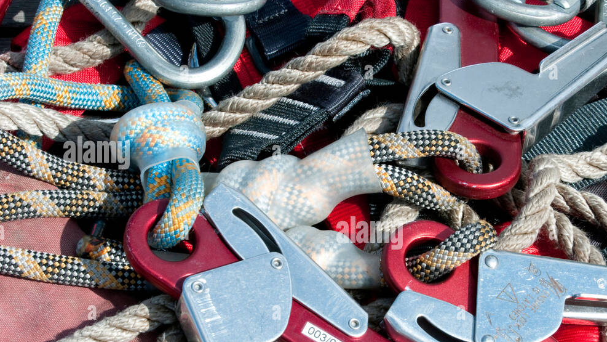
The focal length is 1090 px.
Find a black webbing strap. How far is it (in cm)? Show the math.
Position in the image: (302, 111)
Opposite edges: (217, 163), (390, 55)
Size in the image = sqrt((390 - 217)^2 + (163 - 55)^2) = 204 px
True size: about 8.1 cm
Depth = focal length * true size / size in the image = 1090 * 8.1 / 204 = 43.3 cm
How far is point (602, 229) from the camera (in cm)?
42.5
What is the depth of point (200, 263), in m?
0.378
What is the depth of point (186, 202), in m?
0.379
